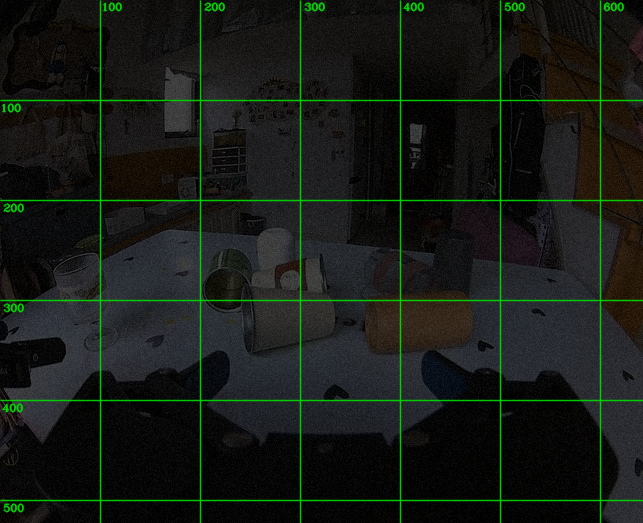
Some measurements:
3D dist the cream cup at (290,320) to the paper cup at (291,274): 3.6 in
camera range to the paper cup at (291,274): 15.9 in
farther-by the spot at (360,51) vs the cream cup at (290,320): 72.0 in
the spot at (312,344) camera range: 14.5 in
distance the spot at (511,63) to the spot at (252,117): 101.5 in
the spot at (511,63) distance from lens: 33.9 in
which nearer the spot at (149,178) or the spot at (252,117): the spot at (149,178)
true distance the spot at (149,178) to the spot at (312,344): 104.7 in
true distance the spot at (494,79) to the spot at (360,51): 61.2 in
